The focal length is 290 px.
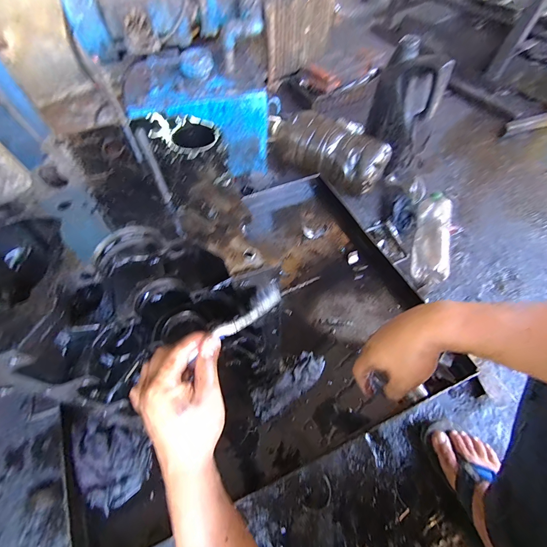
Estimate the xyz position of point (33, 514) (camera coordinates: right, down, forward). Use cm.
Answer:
(-43.8, 44.0, 53.3)

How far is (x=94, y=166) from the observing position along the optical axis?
37.5cm

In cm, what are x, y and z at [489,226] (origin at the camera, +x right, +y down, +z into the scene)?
(65.7, -14.3, 88.7)

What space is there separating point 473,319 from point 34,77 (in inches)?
64.05

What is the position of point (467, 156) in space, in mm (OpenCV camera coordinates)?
(729, -437, 1094)

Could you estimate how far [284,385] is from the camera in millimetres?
610

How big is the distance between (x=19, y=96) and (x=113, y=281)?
77.8 cm

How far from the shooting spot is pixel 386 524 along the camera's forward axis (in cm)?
52.8

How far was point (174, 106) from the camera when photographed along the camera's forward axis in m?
0.735

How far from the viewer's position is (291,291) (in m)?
0.756

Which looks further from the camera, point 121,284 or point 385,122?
point 385,122

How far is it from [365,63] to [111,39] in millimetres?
953

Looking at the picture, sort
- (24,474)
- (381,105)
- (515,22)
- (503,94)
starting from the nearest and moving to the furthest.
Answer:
(24,474)
(381,105)
(515,22)
(503,94)

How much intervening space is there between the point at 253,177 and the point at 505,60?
4.166 feet

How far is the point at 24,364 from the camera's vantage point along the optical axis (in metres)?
0.248

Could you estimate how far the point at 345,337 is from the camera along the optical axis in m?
0.701

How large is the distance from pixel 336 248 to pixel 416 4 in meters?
1.470

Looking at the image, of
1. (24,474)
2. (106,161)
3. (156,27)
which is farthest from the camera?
(156,27)

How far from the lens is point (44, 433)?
59.9 centimetres

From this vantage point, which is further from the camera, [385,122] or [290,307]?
[385,122]

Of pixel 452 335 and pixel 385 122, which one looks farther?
pixel 385 122

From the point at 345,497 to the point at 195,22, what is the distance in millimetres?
1161

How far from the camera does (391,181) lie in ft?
3.096
